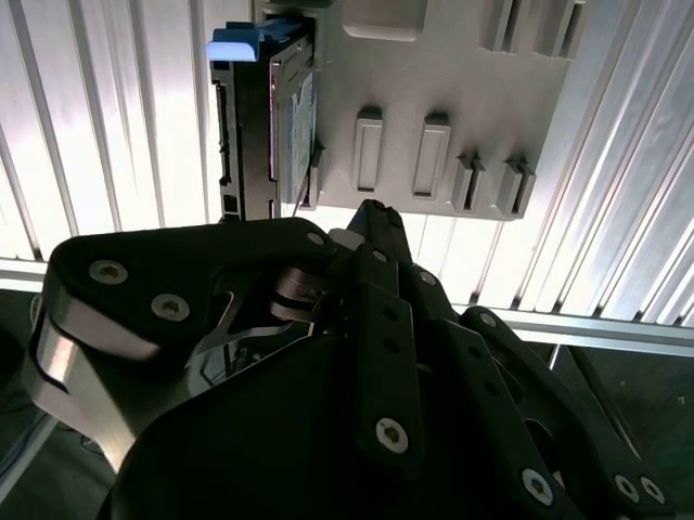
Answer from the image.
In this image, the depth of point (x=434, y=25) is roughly 272 mm.
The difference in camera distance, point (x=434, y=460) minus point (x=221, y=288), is -21 mm.
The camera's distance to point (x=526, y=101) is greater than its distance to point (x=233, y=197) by 116 mm.
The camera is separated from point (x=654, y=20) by 272 mm.
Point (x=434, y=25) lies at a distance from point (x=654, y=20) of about 141 mm.
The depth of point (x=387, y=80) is 290 mm.
